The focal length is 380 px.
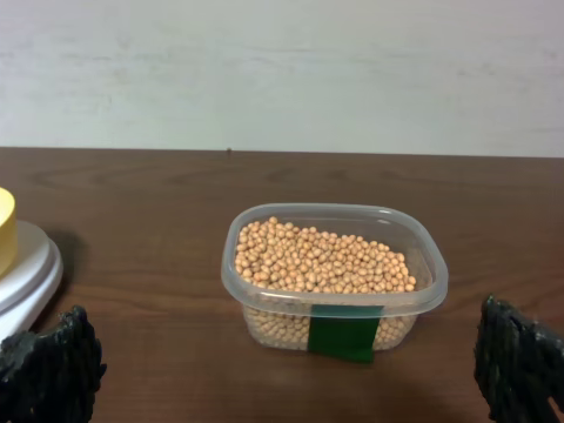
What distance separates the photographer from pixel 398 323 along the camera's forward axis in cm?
26.5

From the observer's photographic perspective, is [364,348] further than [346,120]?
No

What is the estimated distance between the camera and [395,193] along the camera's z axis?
511 millimetres

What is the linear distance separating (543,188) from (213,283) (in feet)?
1.60

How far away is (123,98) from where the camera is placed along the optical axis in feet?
1.86

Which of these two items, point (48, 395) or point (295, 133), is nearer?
point (48, 395)

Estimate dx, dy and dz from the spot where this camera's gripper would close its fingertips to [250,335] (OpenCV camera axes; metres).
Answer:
(-0.023, 0.064, 0.209)

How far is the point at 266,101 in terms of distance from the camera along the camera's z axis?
0.58 m

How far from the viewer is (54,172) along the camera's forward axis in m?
0.54

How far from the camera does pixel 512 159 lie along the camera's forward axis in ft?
2.05

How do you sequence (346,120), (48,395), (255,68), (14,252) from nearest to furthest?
(48,395) < (14,252) < (255,68) < (346,120)

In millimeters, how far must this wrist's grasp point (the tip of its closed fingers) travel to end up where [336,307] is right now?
152

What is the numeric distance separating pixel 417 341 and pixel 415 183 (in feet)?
0.93

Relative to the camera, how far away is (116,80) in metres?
0.55

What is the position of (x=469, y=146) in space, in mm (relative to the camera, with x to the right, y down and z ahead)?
(309, -108, 630)

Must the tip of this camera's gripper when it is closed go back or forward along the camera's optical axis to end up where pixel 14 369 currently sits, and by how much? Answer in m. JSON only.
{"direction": "back", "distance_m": 0.024}

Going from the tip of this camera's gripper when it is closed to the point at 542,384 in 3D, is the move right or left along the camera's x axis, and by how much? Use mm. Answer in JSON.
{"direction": "right", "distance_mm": 47}

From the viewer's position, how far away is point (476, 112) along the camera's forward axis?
1.972 feet

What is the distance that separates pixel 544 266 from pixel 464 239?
79 mm

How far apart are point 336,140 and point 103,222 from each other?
367 millimetres

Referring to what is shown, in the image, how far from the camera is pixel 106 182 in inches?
20.25

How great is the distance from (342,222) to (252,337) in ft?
0.40

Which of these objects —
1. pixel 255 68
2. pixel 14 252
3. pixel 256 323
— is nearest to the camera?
pixel 256 323

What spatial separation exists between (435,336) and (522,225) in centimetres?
23.8

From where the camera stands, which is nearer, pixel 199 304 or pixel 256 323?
pixel 256 323

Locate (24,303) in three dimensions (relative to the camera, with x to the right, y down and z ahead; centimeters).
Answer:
(-20.1, 7.2, 29.2)

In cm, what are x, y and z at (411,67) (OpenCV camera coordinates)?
(19.2, -21.3, 56.3)
